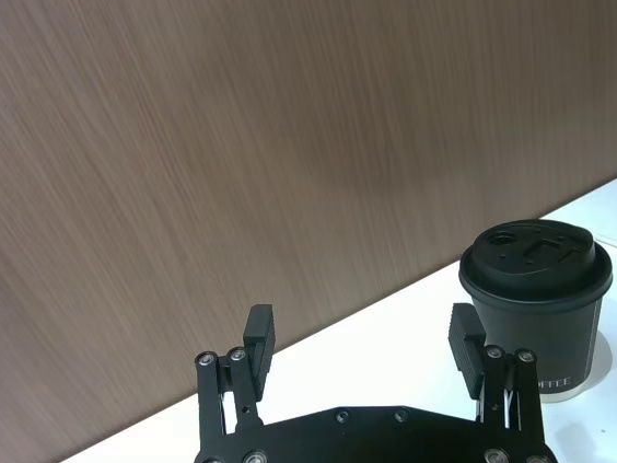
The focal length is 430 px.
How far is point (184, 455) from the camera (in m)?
0.336
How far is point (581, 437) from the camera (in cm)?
26.6
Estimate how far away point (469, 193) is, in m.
0.468
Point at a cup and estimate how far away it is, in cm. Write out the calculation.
Pixel: (536, 277)
Edges: (466, 291), (598, 322)
Apparent span = sqrt((598 - 466)^2 + (322 - 291)^2) = 136 px
True span: about 8.1 cm
Depth = focal length * true span / apparent span = 430 * 8.1 / 136 = 25.6 cm
